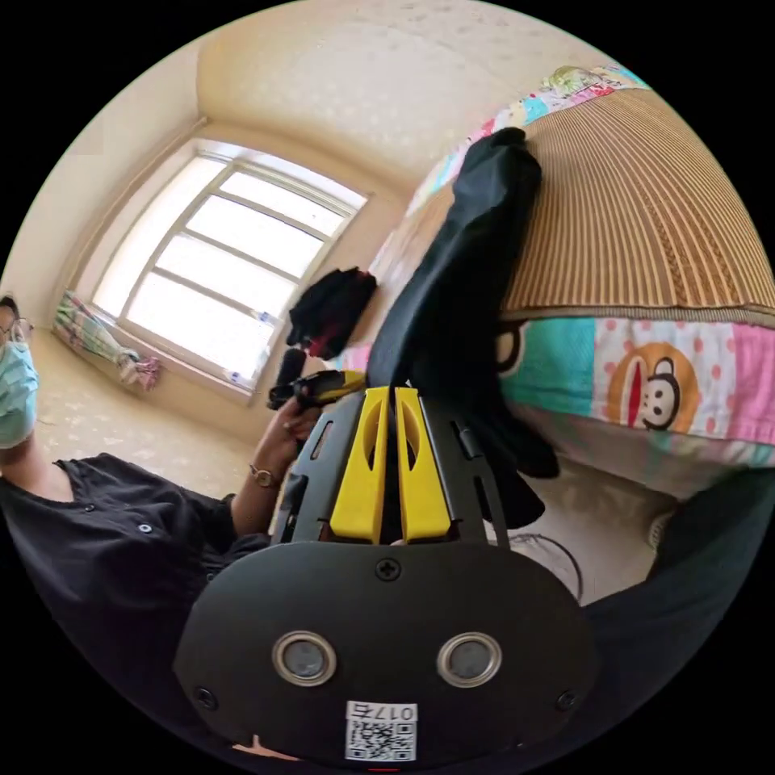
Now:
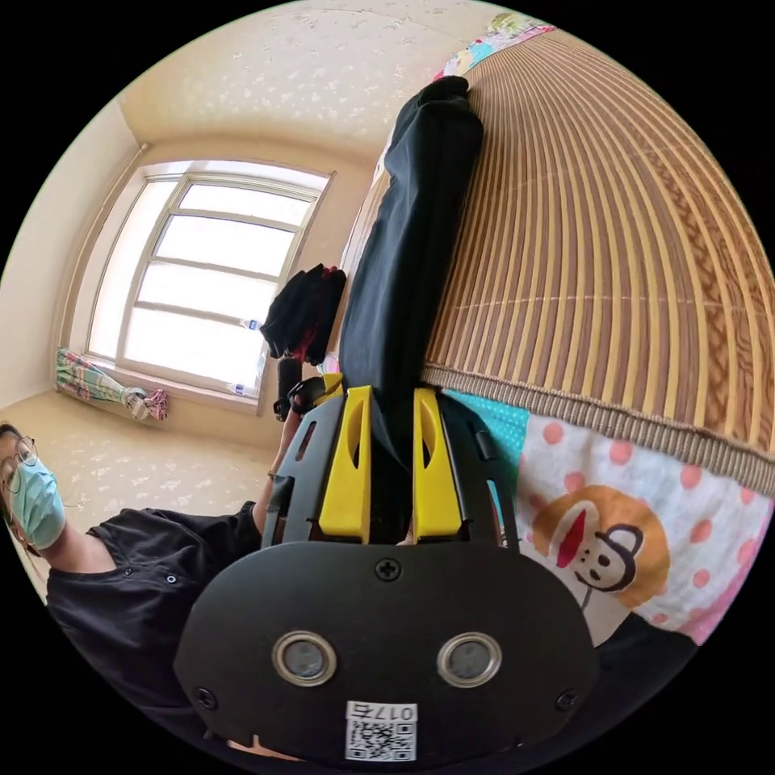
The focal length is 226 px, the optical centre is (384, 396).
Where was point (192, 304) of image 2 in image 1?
[209, 283]
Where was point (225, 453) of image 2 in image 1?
[207, 438]
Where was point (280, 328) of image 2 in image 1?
[311, 313]
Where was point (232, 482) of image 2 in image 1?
[209, 467]
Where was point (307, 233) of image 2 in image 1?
[336, 245]
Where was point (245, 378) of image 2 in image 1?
[243, 368]
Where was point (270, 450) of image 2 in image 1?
[252, 445]
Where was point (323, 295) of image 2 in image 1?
[353, 295]
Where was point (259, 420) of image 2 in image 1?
[248, 411]
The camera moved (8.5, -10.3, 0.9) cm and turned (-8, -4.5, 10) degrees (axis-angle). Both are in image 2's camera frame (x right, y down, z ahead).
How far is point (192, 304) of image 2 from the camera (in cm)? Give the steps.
In image 1: (209, 283)
Lens distortion: too large to triangulate
Depth by eye: about 127.0 cm
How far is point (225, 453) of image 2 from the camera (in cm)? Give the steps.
In image 1: (207, 438)
Lens distortion: too large to triangulate
Depth by eye: about 126.4 cm
